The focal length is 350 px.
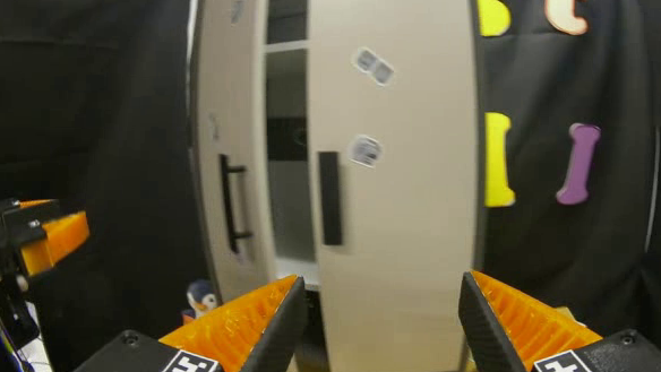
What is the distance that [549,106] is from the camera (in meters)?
0.858

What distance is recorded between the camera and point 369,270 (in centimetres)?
48.9

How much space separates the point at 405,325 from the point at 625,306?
1144mm

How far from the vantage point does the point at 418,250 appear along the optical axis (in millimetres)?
479

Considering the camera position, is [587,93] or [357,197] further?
[587,93]

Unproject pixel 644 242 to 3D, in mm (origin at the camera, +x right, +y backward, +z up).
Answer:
(1124, -812, -274)

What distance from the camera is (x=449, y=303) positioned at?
495mm

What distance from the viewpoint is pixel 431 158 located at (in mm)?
451

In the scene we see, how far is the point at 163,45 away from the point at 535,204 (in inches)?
57.74

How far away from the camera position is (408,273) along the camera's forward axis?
0.487 m

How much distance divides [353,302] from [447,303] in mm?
150

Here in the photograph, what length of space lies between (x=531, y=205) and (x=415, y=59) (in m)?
0.777

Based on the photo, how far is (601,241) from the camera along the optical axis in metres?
0.885

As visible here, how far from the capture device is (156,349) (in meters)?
0.079

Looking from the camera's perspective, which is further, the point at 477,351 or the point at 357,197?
the point at 357,197

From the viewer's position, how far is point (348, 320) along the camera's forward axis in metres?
0.509

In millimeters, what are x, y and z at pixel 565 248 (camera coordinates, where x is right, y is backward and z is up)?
(780, -938, -260)

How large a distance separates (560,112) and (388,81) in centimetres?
75.4

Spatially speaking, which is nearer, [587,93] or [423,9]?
[423,9]

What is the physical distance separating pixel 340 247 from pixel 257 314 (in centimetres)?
36.7

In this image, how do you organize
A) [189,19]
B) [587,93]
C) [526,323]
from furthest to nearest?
1. [189,19]
2. [587,93]
3. [526,323]

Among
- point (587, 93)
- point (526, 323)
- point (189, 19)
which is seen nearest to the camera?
point (526, 323)

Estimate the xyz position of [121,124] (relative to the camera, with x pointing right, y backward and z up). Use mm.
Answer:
(-726, -977, 214)
